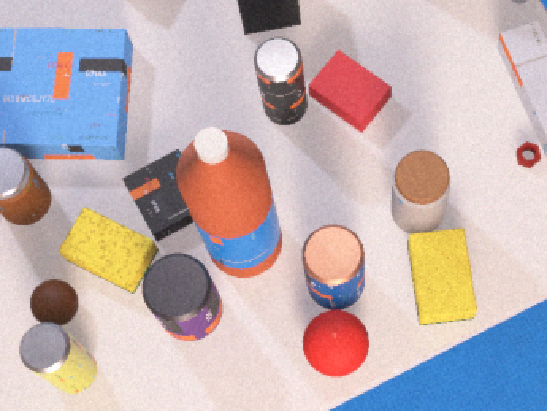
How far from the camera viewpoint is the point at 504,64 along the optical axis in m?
1.414

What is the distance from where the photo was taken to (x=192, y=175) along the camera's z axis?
111.8 cm

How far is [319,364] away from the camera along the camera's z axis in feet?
4.150

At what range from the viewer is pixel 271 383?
131.5 centimetres

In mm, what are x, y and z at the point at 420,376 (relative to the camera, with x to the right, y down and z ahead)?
(244, 283, 1927)

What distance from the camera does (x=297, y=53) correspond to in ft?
4.245

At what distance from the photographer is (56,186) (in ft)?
4.627

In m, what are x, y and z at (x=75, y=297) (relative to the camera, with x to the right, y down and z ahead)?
(-0.222, 0.103, 1.328)

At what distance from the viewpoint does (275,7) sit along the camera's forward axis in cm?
140.0

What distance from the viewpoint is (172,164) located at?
1378 millimetres

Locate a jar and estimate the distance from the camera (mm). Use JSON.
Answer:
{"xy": [419, 192], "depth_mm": 1245}
